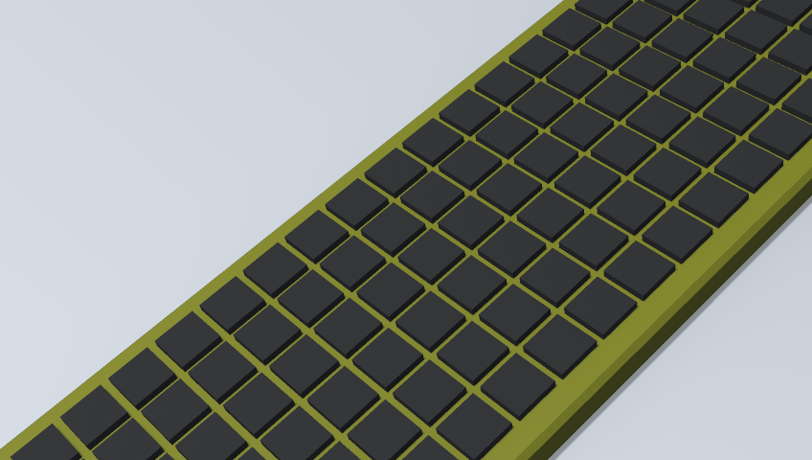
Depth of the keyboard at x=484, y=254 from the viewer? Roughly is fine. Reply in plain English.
Close to 0.39 m.

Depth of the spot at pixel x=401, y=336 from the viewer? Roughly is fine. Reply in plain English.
Close to 0.38 m.

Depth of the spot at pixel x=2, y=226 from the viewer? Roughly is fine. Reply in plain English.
Close to 0.46 m.

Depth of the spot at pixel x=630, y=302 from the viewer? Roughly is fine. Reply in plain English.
Close to 0.37 m.

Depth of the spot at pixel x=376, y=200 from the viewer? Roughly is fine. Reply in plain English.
Close to 0.41 m.

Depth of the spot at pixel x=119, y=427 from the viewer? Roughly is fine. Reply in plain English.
Close to 0.37 m.

